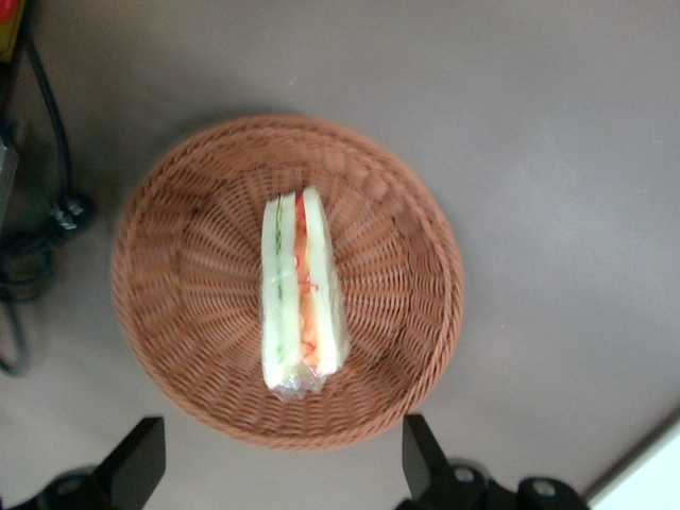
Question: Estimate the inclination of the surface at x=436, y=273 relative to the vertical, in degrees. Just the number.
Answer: 32

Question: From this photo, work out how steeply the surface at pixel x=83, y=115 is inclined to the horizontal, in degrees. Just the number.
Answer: 0

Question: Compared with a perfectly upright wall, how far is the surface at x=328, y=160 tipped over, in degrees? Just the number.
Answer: 32

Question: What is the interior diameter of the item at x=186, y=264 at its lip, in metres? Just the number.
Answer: 0.270

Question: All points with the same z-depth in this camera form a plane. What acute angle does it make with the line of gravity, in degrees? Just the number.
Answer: 75

